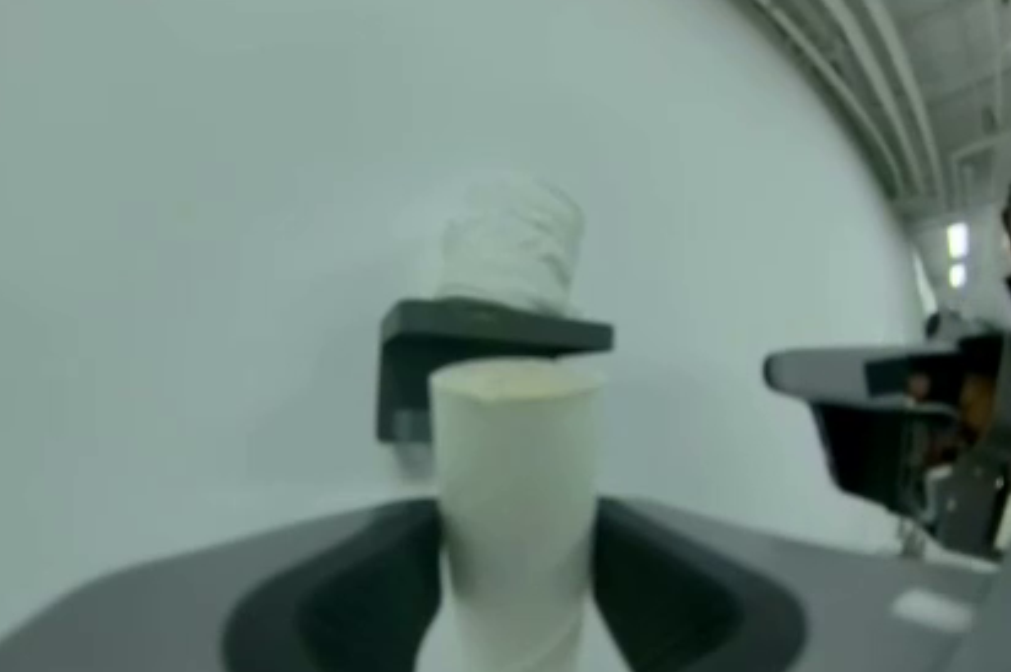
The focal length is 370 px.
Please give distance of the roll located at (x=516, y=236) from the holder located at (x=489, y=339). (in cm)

Close to 7.4 cm.

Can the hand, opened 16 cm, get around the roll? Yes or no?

yes

